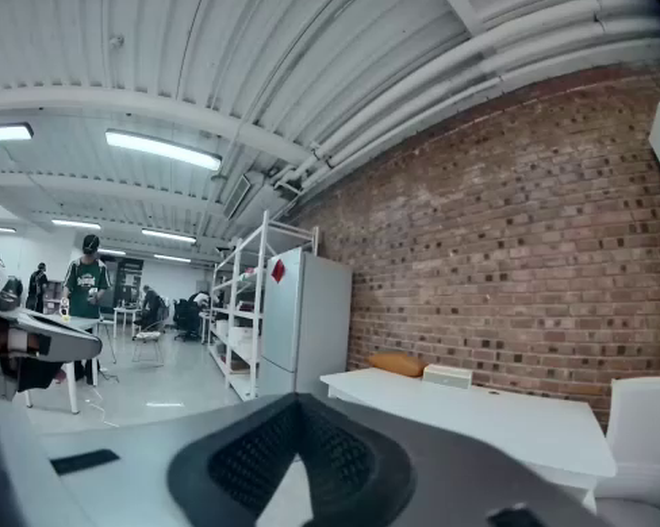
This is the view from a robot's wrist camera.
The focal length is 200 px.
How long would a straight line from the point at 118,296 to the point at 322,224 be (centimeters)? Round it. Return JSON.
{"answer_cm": 562}
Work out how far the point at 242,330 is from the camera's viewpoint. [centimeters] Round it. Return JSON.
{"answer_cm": 212}
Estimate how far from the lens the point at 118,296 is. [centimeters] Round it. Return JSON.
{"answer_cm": 359}
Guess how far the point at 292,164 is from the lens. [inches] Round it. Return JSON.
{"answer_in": 90}
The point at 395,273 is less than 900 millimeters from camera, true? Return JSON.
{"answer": false}
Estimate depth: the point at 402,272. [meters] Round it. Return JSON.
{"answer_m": 1.46}
